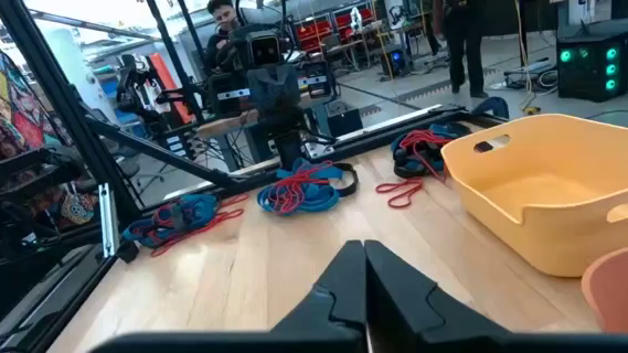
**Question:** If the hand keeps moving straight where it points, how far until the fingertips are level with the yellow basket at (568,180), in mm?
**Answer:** about 295 mm

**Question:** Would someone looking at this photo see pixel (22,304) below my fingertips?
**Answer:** yes

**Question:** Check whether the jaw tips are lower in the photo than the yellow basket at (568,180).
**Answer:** yes

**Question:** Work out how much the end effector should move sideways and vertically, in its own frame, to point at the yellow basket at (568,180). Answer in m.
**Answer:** 0.267 m right; 0.070 m down

